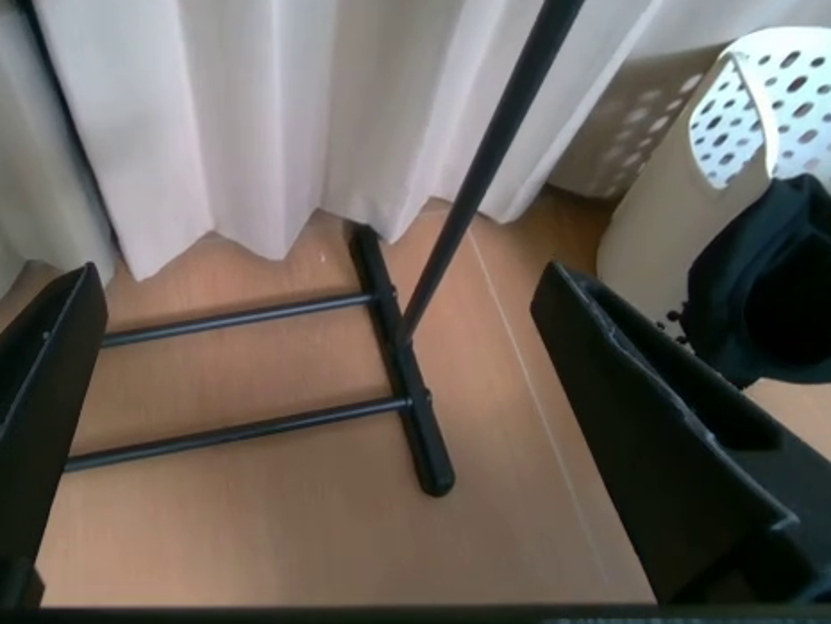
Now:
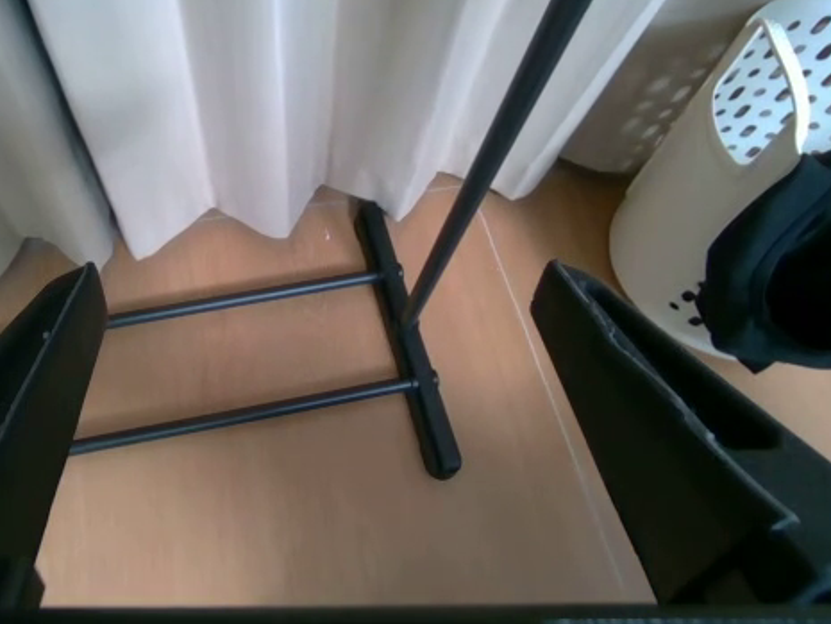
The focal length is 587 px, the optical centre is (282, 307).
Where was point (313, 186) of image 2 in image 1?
[309, 209]
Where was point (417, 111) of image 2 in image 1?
[408, 137]
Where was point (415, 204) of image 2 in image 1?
[408, 227]
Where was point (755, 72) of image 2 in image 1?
[729, 103]
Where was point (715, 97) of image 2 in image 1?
[693, 126]
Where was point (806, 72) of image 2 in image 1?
[777, 104]
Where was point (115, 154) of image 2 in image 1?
[118, 175]
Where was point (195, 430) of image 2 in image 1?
[193, 446]
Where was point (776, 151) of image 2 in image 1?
[748, 175]
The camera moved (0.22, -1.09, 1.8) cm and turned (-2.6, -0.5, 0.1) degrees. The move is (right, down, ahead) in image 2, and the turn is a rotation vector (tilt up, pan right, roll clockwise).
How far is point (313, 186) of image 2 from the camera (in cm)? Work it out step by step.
Match in image 1: (309, 209)
Lens distortion: small
Corrected for the turn = (309, 209) rotated by (2.6, 0.5, -0.1) degrees = (314, 181)
Shift in y = 181 − 186 = -5 px, too small to triangulate
Depth ≈ 85.0 cm
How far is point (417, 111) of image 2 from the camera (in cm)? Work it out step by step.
Match in image 1: (408, 137)
Lens distortion: small
Corrected for the turn = (408, 137) rotated by (2.6, 0.5, -0.1) degrees = (415, 107)
Shift in y = 107 − 111 = -4 px, too small to triangulate
Depth ≈ 67.8 cm
